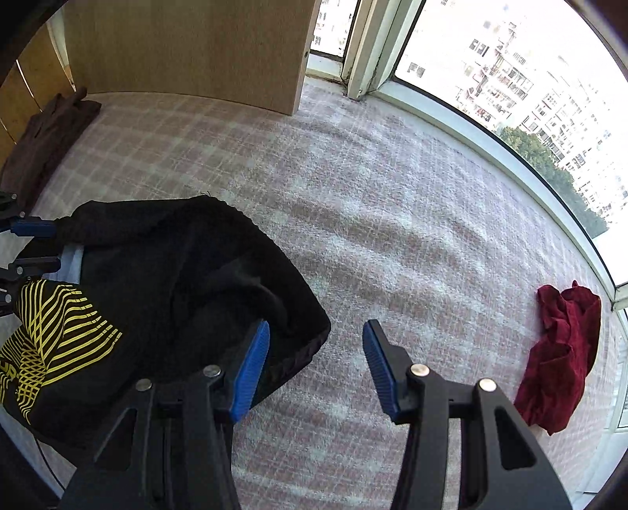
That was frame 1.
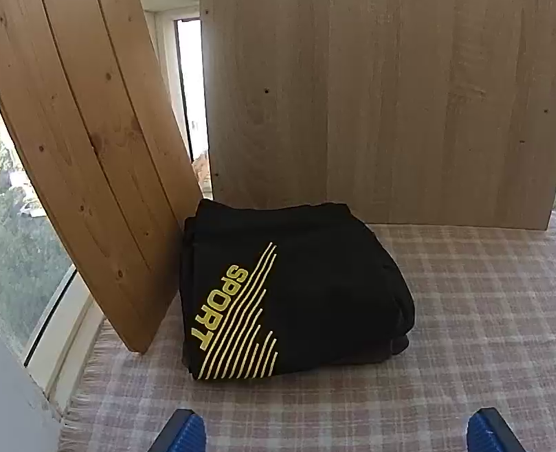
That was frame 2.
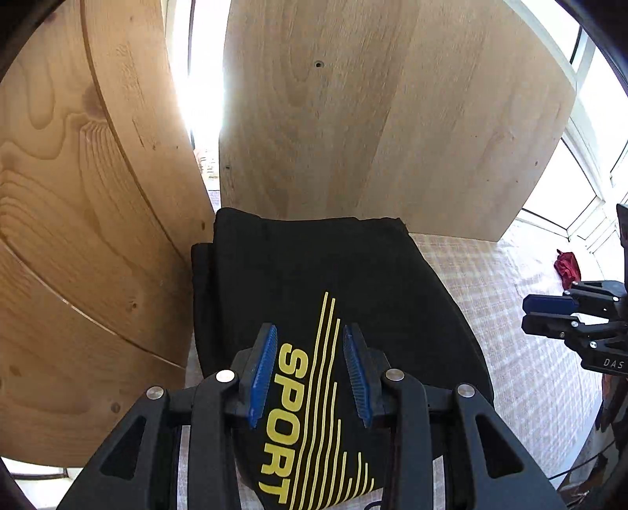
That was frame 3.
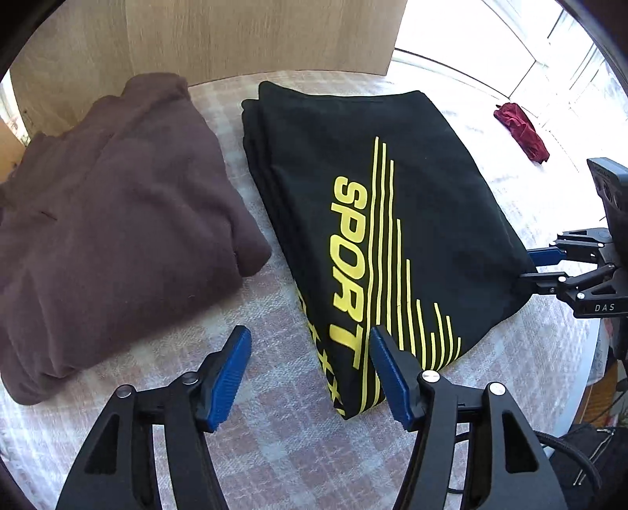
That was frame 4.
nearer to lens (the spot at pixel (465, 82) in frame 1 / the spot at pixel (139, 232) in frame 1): The spot at pixel (139, 232) in frame 1
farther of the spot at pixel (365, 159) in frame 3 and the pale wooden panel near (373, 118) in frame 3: The spot at pixel (365, 159) in frame 3
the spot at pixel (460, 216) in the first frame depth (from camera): 0.19m
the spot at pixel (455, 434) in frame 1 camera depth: 0.13m
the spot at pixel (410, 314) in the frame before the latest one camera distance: 0.21m
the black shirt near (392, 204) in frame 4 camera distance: 0.15m
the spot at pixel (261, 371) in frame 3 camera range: 0.08m
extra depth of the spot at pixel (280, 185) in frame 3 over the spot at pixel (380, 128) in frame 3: 0.04m
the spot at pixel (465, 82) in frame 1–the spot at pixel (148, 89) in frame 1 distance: 0.40m
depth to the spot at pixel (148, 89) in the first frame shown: 0.20m
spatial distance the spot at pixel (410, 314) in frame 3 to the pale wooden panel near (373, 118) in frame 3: 0.18m
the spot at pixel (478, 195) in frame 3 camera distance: 0.28m
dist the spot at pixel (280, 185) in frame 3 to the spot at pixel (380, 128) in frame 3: 0.12m
